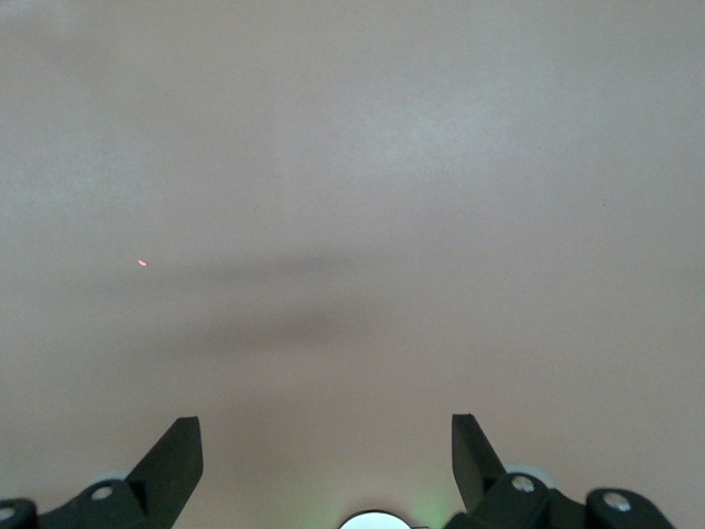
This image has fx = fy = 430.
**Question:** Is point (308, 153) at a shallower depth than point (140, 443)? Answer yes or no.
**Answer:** yes

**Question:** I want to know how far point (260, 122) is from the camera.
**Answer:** around 624 millimetres

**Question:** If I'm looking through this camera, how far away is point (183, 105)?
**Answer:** around 624 millimetres

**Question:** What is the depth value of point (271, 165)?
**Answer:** around 635 millimetres

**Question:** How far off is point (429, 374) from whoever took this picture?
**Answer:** around 686 millimetres

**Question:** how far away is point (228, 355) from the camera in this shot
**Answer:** around 692 millimetres

